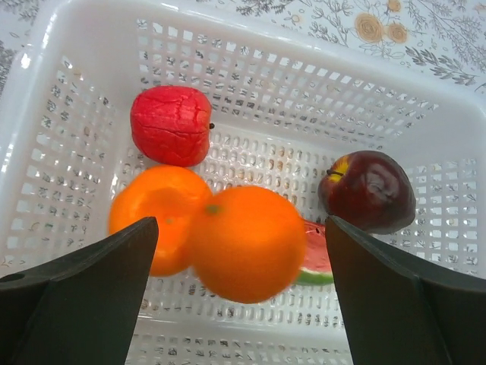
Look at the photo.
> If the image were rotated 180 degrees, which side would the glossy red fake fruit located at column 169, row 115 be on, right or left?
right
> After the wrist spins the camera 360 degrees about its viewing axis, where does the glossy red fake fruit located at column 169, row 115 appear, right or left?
left
